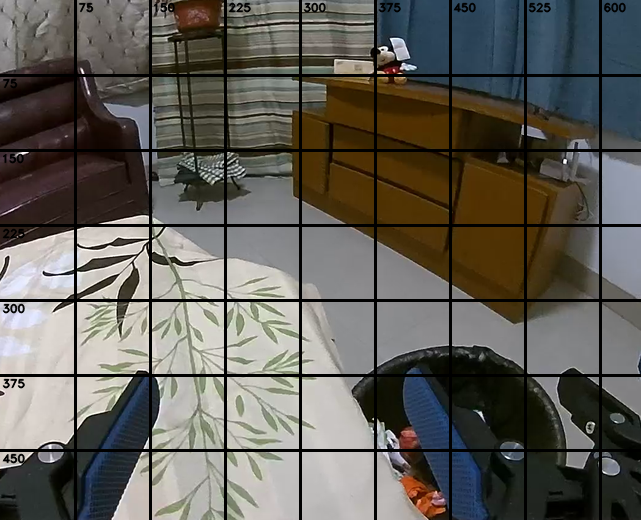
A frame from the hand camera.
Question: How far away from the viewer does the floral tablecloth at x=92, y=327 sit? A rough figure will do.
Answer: The depth is 27 centimetres.

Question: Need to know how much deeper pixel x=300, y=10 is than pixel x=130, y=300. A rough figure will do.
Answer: 149 centimetres more distance.

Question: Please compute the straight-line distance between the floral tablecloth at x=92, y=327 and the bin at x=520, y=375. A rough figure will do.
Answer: I get 44 centimetres.

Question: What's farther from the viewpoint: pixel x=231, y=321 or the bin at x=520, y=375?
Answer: The bin at x=520, y=375, by depth.

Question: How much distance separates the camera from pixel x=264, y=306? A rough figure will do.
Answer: Its depth is about 31 centimetres.

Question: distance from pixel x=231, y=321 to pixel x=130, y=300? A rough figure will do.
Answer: That's roughly 10 centimetres.

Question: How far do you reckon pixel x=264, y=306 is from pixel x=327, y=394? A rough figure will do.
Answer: Best guess: 10 centimetres.

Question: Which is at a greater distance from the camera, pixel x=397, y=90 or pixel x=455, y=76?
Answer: The farther one is pixel x=455, y=76.

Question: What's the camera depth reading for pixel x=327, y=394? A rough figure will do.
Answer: I'd estimate 23 centimetres.

